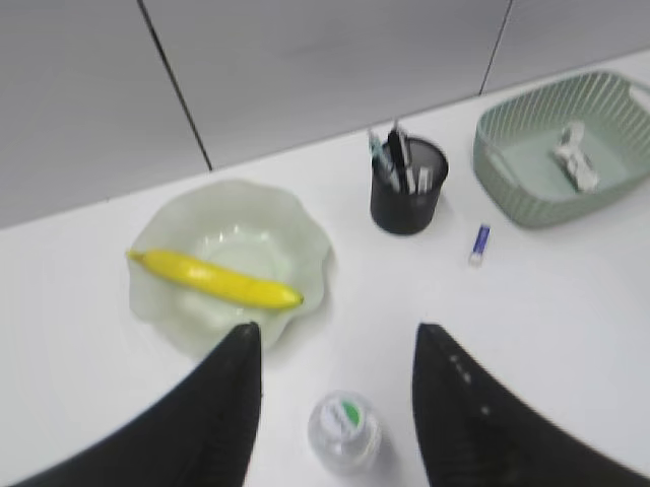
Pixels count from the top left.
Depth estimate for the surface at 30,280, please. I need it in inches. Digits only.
23.5
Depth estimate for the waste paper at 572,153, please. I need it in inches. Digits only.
24.5
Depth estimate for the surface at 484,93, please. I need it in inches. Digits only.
28.1
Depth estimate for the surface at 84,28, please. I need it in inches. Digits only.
17.5
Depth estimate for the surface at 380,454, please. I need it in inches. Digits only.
19.2
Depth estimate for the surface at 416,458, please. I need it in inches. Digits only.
19.1
